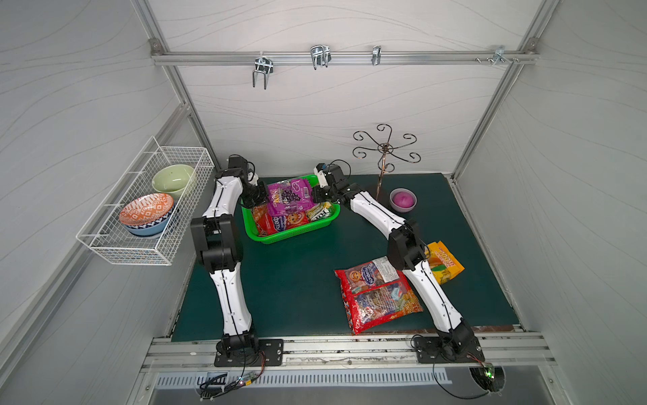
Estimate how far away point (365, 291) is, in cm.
83.9
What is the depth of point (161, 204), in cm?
65.7
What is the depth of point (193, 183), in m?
0.703
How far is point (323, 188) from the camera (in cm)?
93.1
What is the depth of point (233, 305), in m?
0.621
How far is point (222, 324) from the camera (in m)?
0.638
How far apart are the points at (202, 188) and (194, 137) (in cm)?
40.4
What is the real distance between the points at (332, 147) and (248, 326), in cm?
79.0
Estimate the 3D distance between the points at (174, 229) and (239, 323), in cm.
29.0
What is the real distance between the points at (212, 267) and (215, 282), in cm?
4.4
